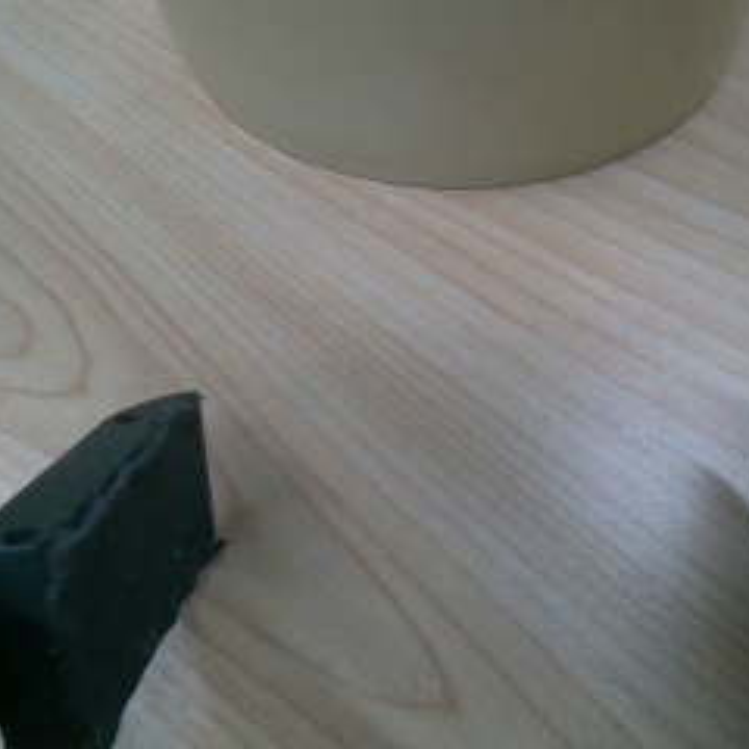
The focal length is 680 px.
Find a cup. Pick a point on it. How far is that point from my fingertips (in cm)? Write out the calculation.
Where the fingertips would meet: pixel (483, 413), depth ≈ 11.2 cm
Cup: pixel (413, 92), depth ≈ 11.5 cm
Ahead = object depth - fingertip depth = 11.5 - 11.2 = 0.3 cm
Right of the fingertips ≈ -1.2 cm
Down from the fingertips ≈ -5.4 cm
Straight-line distance = √(ahead² + right² + down²) = √(0.3² + (-1.2)² + (-5.4)²) = 5.5 cm
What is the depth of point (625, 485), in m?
0.104
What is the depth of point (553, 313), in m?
0.119
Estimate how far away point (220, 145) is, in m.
0.139
